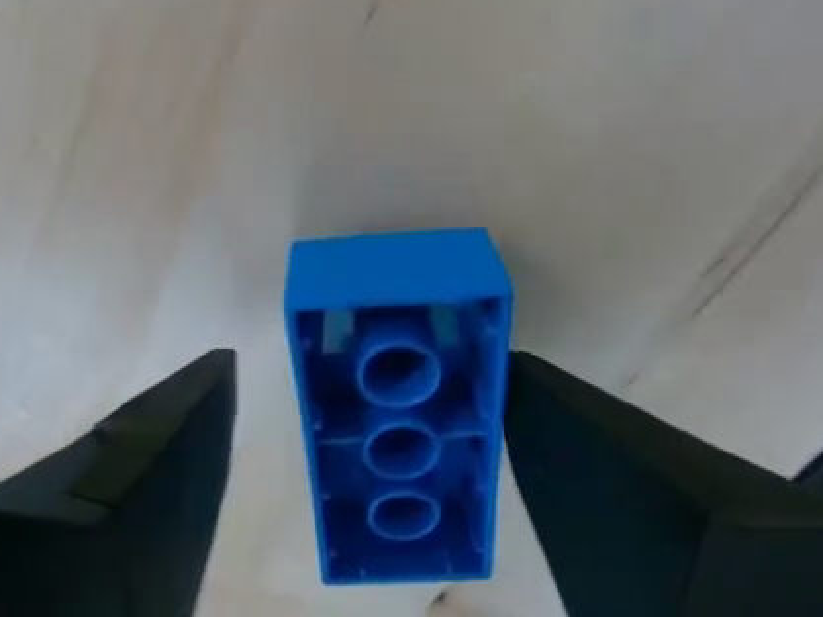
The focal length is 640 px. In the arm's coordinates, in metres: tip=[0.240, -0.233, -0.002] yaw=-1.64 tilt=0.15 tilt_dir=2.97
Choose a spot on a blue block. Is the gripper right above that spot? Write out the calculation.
Blue block: pixel (398, 402)
Spot straight below the gripper: (378, 383)
Offset right in the picture ~ 0.001 m
Offset up in the picture ~ 0.008 m (as if seen from straight overhead; perspective puts the point's pixel below the landing spot)
Picture right, in the arm's axes = (cos(yaw), sin(yaw)) = (cos(-1.64), sin(-1.64)) = (-0.069, -0.998)
Picture up, in the arm's axes = (-sin(yaw), cos(yaw)) = (0.998, -0.069)
Move = offset right * picture right + offset up * picture up = 0.001 * (-0.069, -0.998) + 0.008 * (0.998, -0.069) = (0.008, -0.002) m
Goal = tip + move = (0.240, -0.233) + (0.008, -0.002) = (0.248, -0.235) m
Length of the move = sqrt(0.008**2 + (-0.002)**2) = 0.008 m
Lined up (within 0.02 m)? 0.008 < 0.02, so yes
